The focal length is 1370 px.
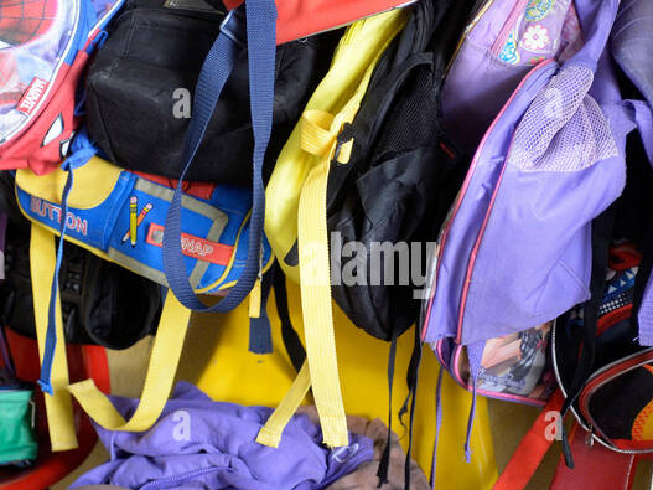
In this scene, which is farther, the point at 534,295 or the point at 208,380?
the point at 208,380

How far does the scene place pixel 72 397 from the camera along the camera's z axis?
198cm

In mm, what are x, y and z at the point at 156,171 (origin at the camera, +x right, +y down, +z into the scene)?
(-209, -90, 1709)

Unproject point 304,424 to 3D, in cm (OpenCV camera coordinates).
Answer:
(-3, 24, 180)

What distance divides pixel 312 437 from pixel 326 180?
1.38ft

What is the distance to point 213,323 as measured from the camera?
2.07 meters

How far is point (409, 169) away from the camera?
4.93ft

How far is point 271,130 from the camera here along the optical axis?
160cm

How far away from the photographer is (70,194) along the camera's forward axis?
5.86ft

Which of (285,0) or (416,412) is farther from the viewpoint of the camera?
(416,412)

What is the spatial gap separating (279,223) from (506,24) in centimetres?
34

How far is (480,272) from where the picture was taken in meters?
1.43

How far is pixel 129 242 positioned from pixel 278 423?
0.98 ft

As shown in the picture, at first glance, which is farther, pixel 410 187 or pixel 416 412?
pixel 416 412

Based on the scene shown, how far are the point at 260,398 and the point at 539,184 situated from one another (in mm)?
679

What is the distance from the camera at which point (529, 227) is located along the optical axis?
141 cm

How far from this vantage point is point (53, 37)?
173 centimetres

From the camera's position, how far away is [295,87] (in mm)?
1584

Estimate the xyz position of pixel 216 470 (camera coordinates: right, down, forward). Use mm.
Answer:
(-142, 291, 1755)

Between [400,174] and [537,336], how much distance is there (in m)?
0.27

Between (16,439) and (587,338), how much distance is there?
35.2 inches
